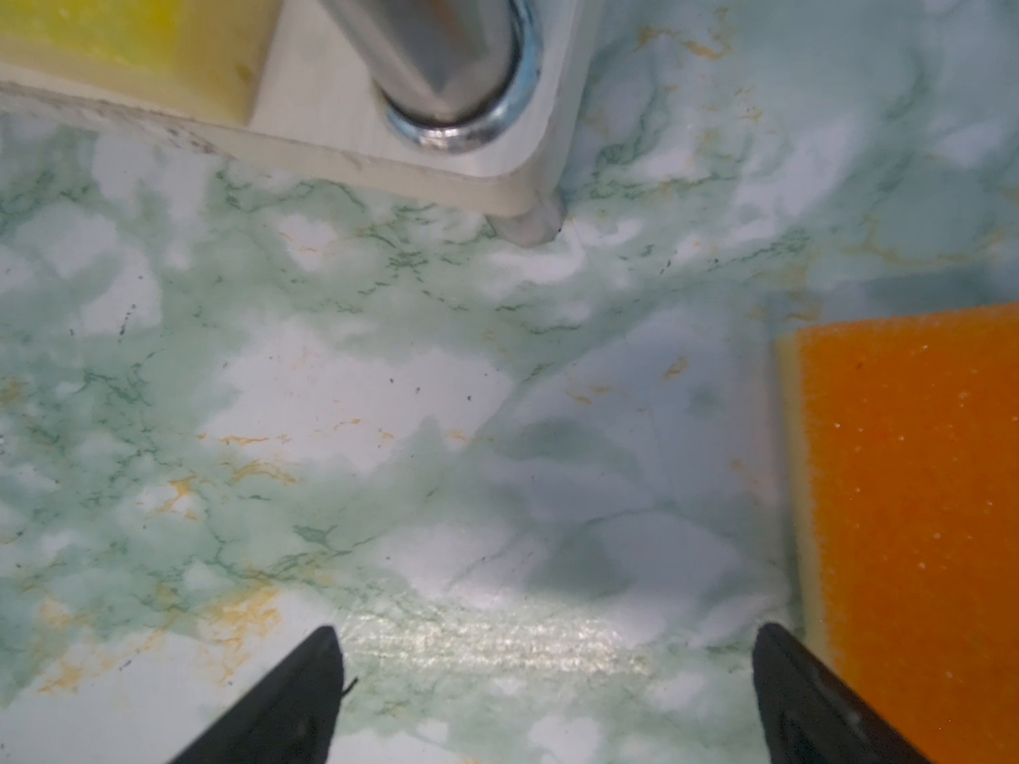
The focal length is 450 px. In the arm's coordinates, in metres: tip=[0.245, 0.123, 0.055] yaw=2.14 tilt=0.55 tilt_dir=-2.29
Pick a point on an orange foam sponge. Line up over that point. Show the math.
Orange foam sponge: at (969, 441)
Where the gripper would land: (565, 574)
Offset right in the image ≈ 0.097 m
Offset up in the image ≈ 0.040 m
Image right, in the arm's axes = (cos(yaw), sin(yaw)) = (cos(2.14), sin(2.14)) = (-0.539, 0.842)
Image up, in the arm's axes = (-sin(yaw), cos(yaw)) = (-0.842, -0.539)
Move = offset right * image right + offset up * image up = 0.097 * (-0.539, 0.842) + 0.040 * (-0.842, -0.539) = (-0.086, 0.060) m
New position = tip + move = (0.245, 0.123) + (-0.086, 0.060) = (0.159, 0.183) m
Length of the move = sqrt((-0.086)^2 + 0.060^2) = 0.105 m
Lined up already (within 0.02 m)? 0.105 >= 0.02, so no
